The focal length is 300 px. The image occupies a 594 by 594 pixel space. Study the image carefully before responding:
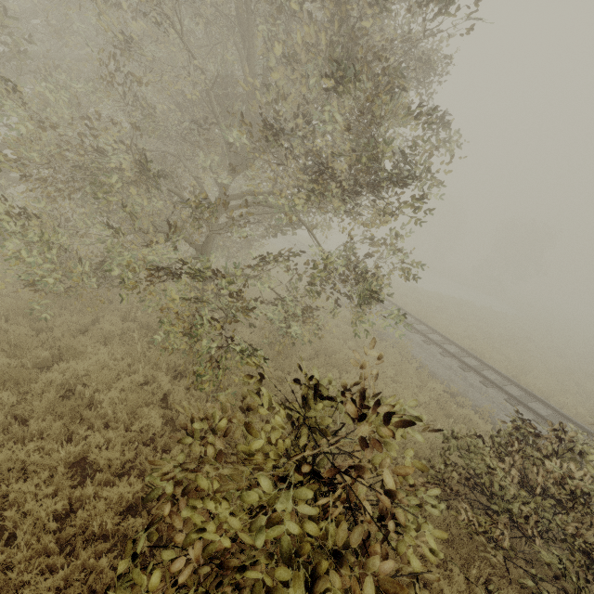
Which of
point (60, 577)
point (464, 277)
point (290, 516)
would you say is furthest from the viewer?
point (464, 277)

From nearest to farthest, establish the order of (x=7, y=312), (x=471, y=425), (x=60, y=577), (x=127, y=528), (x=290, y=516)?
(x=290, y=516) → (x=60, y=577) → (x=127, y=528) → (x=7, y=312) → (x=471, y=425)

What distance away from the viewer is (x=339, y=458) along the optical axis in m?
6.57

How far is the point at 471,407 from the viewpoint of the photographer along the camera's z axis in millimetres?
10312

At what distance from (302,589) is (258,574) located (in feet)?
1.18

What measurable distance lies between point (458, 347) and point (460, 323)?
5860 mm

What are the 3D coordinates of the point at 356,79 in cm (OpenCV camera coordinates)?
(76, -276, 376)

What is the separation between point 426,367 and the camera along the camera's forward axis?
11.5 m

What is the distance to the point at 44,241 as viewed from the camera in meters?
5.48

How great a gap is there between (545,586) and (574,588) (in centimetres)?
134

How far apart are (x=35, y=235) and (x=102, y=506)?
4.93 m

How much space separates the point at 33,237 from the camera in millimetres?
5254

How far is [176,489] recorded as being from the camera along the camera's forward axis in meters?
2.80

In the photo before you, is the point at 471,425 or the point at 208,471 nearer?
the point at 208,471

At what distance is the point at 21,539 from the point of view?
12.8ft

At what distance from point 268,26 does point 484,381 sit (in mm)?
13301

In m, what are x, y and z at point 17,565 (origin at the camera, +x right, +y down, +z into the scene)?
(-3.15, 3.03, 3.35)

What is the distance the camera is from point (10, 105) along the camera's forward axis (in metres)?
4.21

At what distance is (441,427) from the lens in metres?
8.93

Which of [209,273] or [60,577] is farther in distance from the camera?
[209,273]

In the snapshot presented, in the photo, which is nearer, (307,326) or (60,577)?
(60,577)
